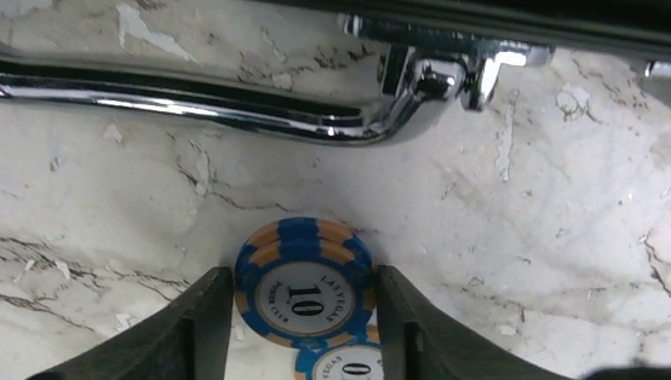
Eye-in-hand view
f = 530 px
- Distance of point column 515, row 252 relative to point column 113, row 312? Measure in centimeters.
- 12.0 cm.
- Need to know the nearer one: point column 175, row 53 or point column 374, row 243.
- Point column 175, row 53.
- How far away from the viewer does point column 113, row 312 sit? Measure in centimeters.
- 15.8 cm.
